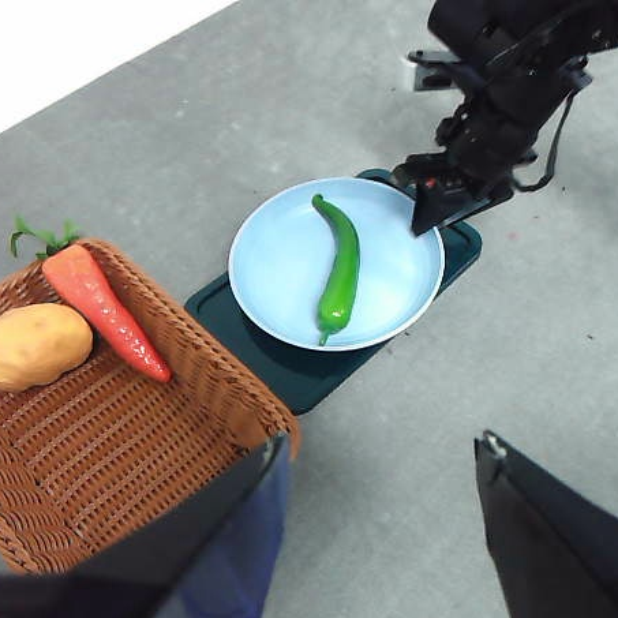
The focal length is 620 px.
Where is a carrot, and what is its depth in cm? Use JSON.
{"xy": [71, 272], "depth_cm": 51.0}
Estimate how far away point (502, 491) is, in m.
0.11
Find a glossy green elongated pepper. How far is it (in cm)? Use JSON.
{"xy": [339, 296], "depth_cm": 55.6}
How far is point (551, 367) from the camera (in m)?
0.55
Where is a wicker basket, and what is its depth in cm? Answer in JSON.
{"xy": [66, 464], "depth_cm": 48.4}
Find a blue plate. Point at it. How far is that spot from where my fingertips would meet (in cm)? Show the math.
Where the fingertips would meet: at (383, 453), depth ≈ 13.3 cm
Blue plate: at (281, 258), depth ≈ 60.9 cm
Ahead = object depth - fingertip depth = 60.9 - 13.3 = 47.6 cm
Right of the fingertips ≈ -10.1 cm
Down from the fingertips ≈ -9.6 cm
Total distance = √(ahead² + right² + down²) = √(47.6² + (-10.1)² + (-9.6)²) = 49.6 cm
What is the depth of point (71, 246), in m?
0.52
